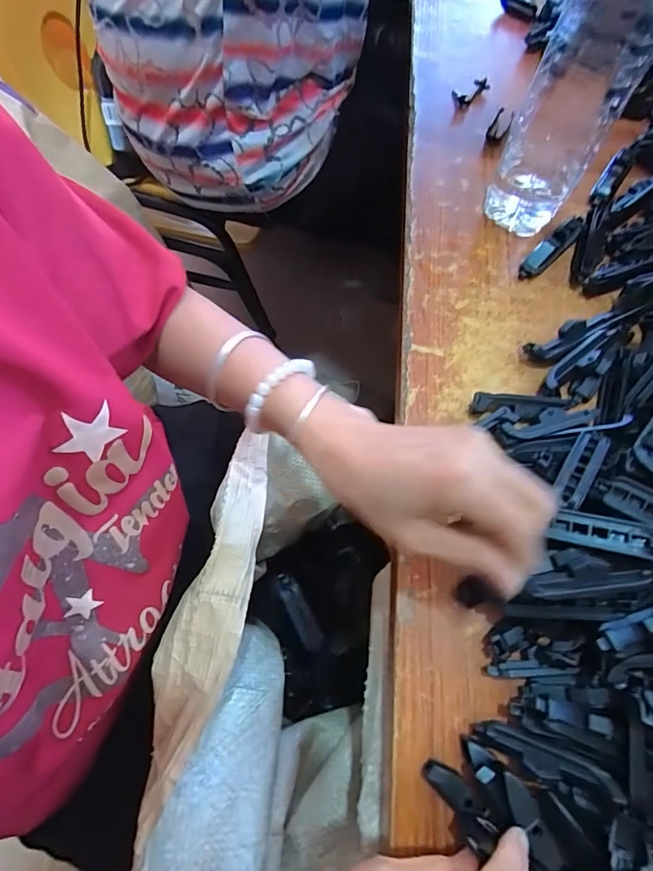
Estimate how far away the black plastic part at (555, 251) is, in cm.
37.9
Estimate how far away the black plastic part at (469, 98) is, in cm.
44.8
